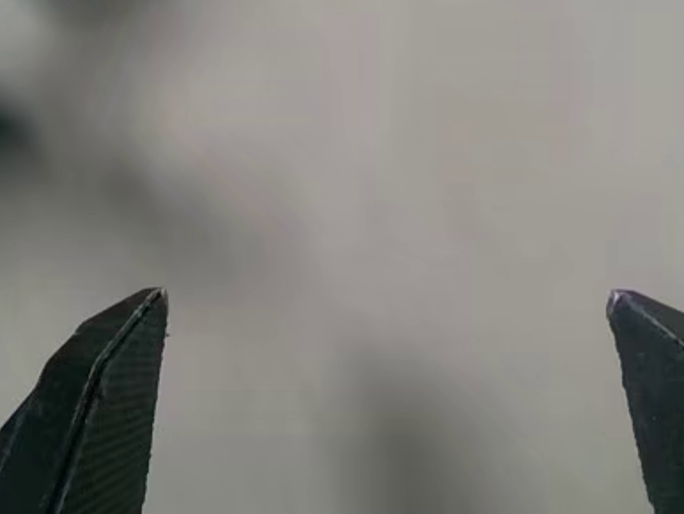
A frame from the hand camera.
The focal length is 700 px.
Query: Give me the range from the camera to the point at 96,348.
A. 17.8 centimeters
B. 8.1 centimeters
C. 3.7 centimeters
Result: B
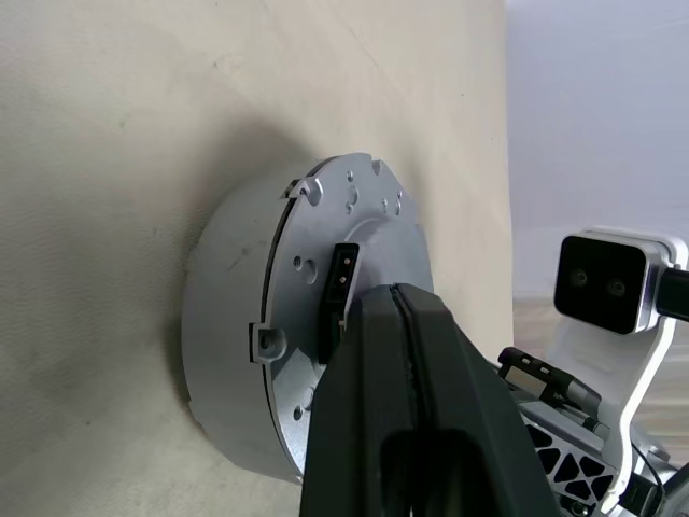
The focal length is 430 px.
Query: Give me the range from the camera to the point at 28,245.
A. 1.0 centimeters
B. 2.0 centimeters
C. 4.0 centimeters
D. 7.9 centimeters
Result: D
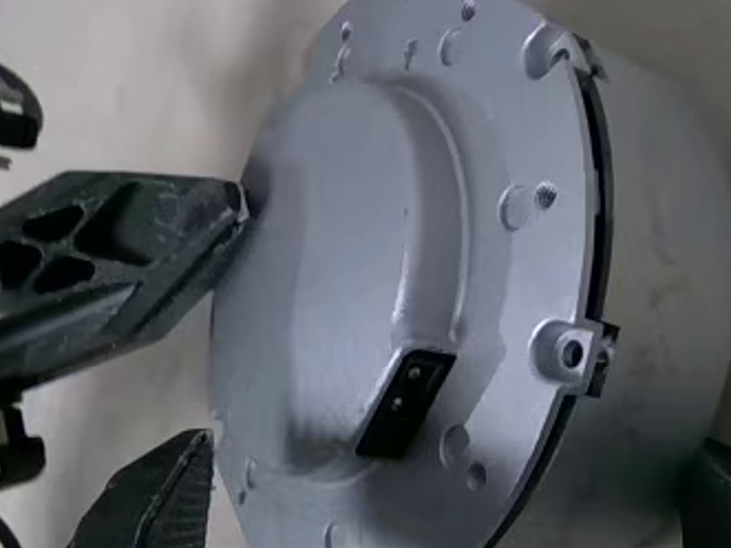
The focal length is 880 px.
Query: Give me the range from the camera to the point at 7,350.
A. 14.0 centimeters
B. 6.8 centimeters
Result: A
